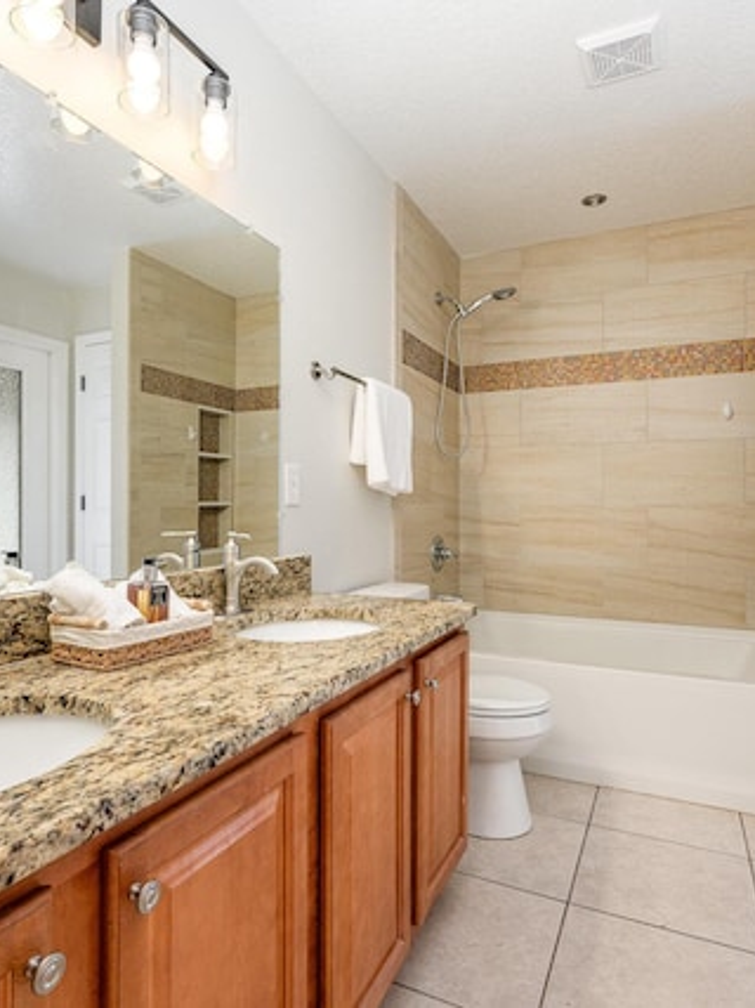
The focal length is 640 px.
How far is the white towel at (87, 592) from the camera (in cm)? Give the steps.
Edge pixels: (46, 580), (137, 623)
Real size ≈ 17.2 cm
Size in pixels = √((137 − 46)² + (623 − 580)²) = 101 px
Depth = focal length × real size ÷ size in pixels = 640 × 17.2 ÷ 101 = 109.0 cm
